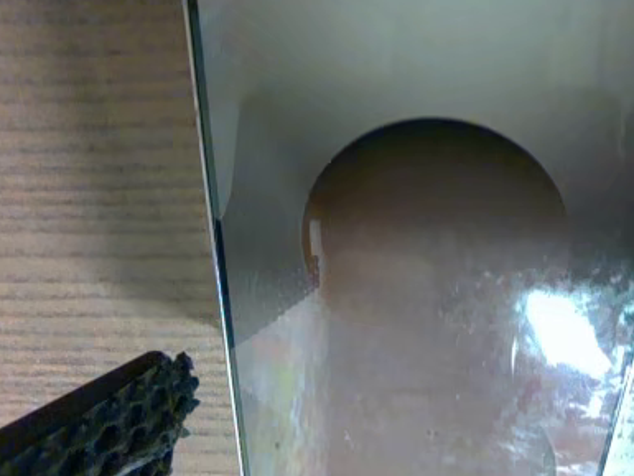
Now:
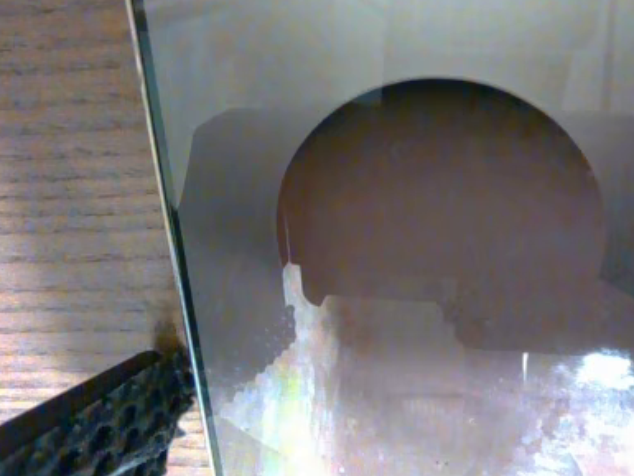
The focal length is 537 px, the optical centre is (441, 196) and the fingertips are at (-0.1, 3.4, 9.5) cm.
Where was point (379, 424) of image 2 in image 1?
[381, 398]
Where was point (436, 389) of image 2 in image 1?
[429, 370]
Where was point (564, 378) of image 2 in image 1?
[535, 361]
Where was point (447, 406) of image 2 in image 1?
[437, 385]
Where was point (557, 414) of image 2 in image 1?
[530, 392]
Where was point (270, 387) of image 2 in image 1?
[291, 366]
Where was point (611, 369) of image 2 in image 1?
[575, 355]
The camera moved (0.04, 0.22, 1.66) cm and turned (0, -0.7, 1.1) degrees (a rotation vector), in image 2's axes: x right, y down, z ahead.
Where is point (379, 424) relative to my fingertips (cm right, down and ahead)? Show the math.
Same point in image 1: (381, 398)
Lens distortion: small
With the camera's turn undone = (381, 398) rotated by (0, 0.7, -1.1) degrees = (392, 399)
Parallax in y = 399 - 424 = -25 px
Pixels from centre = 399 - 196 = 203 px
Depth = (focal length * move down - pixels from centre * move ahead) / parallax = (537 * 0.22 - 203 * 1.66) / (-25) = (118.14 - 336.98) / (-25) = -218.84 / (-25) = 8.8 cm
Right of the camera = (x - centre x) * depth / focal length = (379 - 441) * 8.8 / 537 = -1.0 cm
Down from the camera = (y - centre y) * depth / focal length = (424 - 196) * 8.8 / 537 = 3.7 cm
From the fingertips = (right, down, depth) - fingertips = (-1.0, 3.7, 8.8) - (-0.1, 3.4, 9.5) = (-0.9, 0.3, -0.7) cm
Is that point where the fingertips would close? yes
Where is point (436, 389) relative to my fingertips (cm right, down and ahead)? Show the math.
Same point in image 1: (429, 370)
Lens distortion: small
With the camera's turn undone = (429, 370) rotated by (0, 0.7, -1.1) degrees = (439, 370)
Parallax in y = 370 - 389 = -19 px
Pixels from centre = 370 - 196 = 174 px
Depth = (focal length * move down - pixels from centre * move ahead) / parallax = (537 * 0.22 - 174 * 1.66) / (-19) = (118.14 - 288.84) / (-19) = -170.7 / (-19) = 9.0 cm
Right of the camera = (x - centre x) * depth / focal length = (436 - 441) * 9.0 / 537 = -0.1 cm
Down from the camera = (y - centre y) * depth / focal length = (389 - 196) * 9.0 / 537 = 3.2 cm
From the fingertips = (right, down, depth) - fingertips = (-0.1, 3.2, 9.0) - (-0.1, 3.4, 9.5) = (0.0, -0.2, -0.5) cm
Is that point where the fingertips would close? yes
